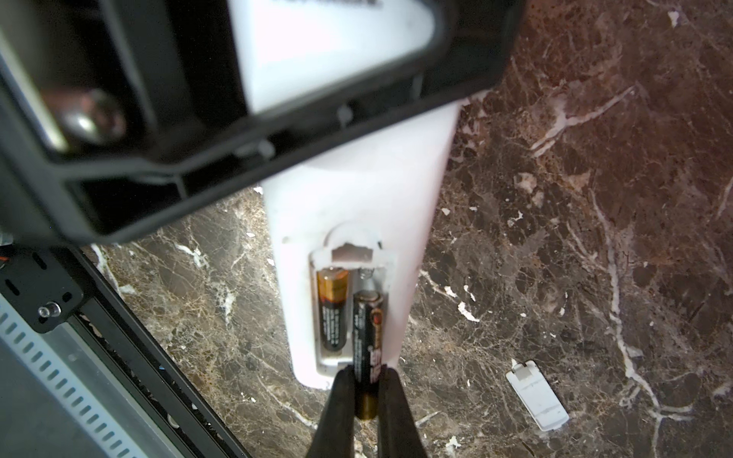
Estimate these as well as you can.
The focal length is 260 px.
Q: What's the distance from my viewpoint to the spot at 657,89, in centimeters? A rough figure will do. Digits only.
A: 17
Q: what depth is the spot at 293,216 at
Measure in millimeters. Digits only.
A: 68
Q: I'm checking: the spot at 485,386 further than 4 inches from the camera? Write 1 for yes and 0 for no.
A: 1
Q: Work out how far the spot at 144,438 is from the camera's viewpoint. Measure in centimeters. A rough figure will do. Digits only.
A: 26
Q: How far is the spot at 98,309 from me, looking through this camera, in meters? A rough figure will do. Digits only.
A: 0.24
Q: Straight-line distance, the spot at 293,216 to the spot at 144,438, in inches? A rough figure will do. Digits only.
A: 13
